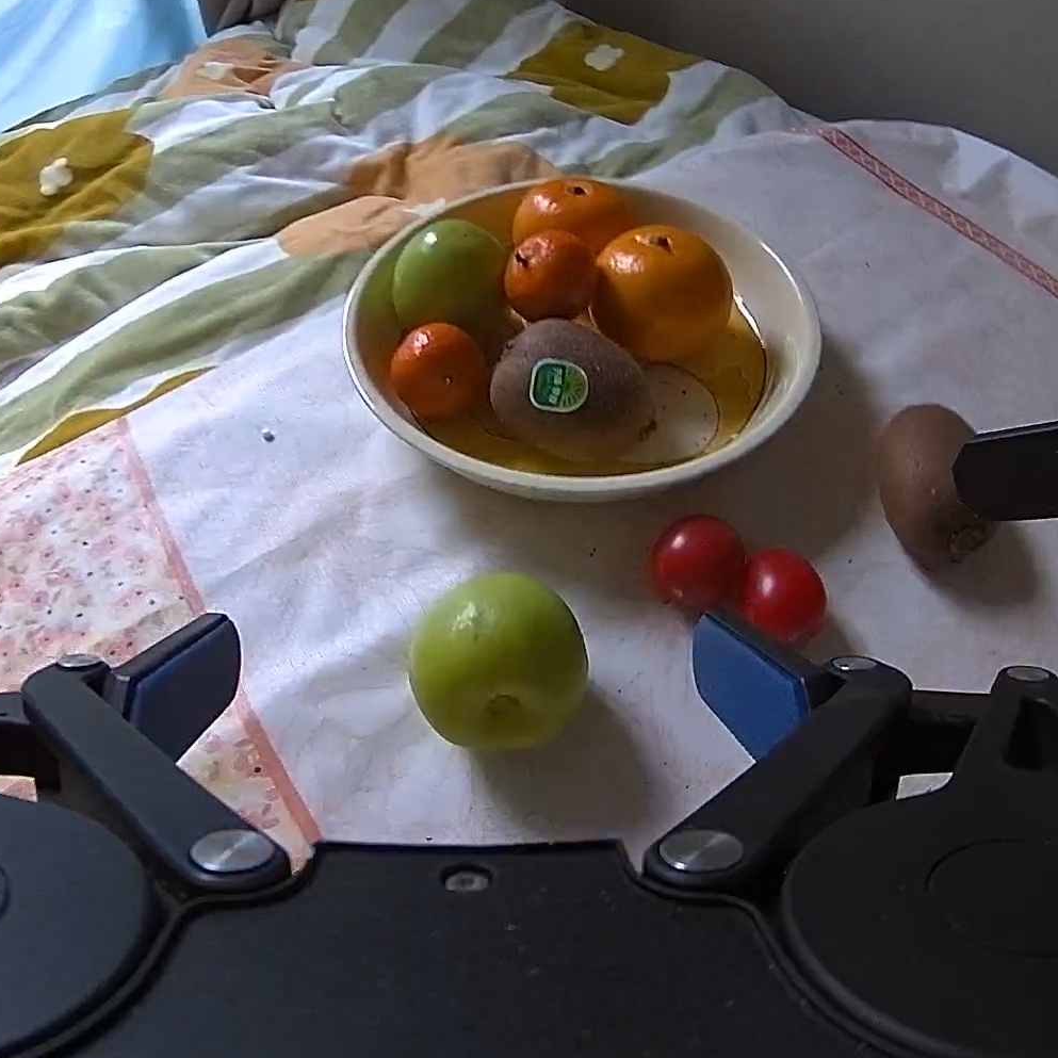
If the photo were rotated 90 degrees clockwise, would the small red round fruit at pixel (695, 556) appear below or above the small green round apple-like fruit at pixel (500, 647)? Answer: below
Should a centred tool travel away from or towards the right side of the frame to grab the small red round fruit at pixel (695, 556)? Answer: towards
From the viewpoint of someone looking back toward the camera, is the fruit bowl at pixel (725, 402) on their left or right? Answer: left
